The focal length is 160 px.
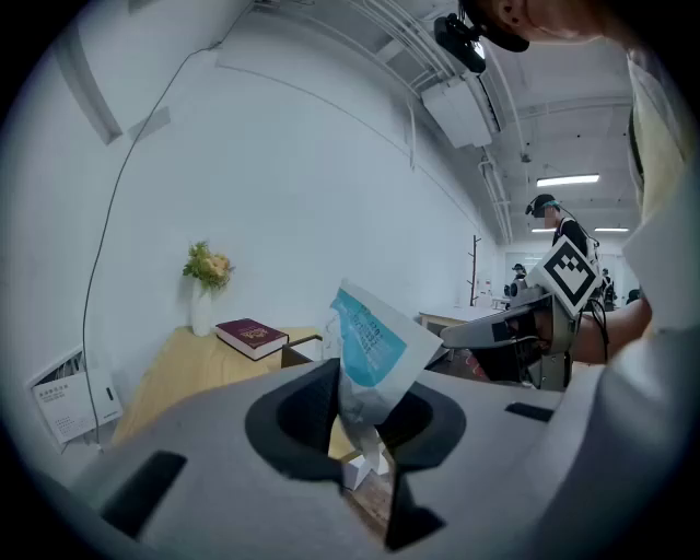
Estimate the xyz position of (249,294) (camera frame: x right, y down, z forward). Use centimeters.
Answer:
(-41.3, 6.2, 61.4)

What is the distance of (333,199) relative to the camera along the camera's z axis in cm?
82.2

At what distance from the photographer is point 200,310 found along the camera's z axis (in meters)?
0.431

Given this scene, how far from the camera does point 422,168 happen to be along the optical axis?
4.467 ft

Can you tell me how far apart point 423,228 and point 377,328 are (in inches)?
58.92

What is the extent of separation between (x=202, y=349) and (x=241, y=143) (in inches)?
32.84

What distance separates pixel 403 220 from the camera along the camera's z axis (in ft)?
3.833

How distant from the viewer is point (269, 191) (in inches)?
24.95

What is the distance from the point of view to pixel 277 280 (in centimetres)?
68.0

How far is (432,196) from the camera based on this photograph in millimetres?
1464

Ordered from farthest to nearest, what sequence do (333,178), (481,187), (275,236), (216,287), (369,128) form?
1. (481,187)
2. (369,128)
3. (333,178)
4. (275,236)
5. (216,287)

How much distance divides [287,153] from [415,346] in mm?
937

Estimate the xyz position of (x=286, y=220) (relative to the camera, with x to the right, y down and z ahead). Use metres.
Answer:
(-0.290, -0.267, 0.689)

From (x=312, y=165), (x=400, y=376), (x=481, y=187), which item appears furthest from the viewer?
(x=481, y=187)

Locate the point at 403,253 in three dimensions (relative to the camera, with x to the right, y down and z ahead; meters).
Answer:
(0.384, -0.196, 1.173)

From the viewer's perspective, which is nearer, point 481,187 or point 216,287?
point 216,287

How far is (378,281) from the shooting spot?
1036 millimetres

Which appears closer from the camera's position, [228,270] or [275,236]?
[228,270]

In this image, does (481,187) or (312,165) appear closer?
(312,165)

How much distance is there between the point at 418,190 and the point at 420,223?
310 mm

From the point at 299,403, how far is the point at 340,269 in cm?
81.2

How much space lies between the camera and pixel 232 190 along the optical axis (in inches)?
21.33

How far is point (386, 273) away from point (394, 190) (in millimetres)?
623
